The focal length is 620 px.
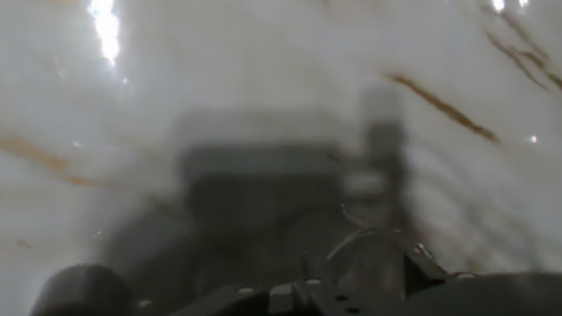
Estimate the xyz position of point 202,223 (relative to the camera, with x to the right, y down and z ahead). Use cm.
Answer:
(-4.9, 4.1, 38.9)

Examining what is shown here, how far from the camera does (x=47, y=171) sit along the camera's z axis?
36.4 centimetres

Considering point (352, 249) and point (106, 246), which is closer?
point (106, 246)

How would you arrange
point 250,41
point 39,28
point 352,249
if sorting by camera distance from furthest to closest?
1. point 352,249
2. point 250,41
3. point 39,28

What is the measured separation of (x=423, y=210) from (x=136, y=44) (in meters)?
0.216

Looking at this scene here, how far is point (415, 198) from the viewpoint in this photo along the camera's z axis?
418mm

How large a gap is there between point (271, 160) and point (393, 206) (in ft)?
0.292

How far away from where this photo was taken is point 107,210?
37.5cm

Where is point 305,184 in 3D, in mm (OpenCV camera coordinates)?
(16, 17, 400)

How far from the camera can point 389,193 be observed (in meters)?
0.414

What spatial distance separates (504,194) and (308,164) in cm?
14.1

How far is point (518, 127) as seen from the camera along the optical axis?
428 mm

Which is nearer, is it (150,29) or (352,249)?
(150,29)

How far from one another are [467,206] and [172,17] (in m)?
0.232

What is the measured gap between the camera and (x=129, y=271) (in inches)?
15.04

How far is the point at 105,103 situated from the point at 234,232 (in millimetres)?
113

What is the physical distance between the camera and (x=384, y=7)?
0.398 meters

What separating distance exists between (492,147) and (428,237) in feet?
0.245

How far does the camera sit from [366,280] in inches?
16.42

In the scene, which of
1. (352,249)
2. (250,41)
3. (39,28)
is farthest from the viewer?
(352,249)

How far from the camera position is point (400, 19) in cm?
40.2

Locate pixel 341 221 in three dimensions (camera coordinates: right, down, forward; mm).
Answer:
(39, 42, 409)

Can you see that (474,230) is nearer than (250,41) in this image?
No
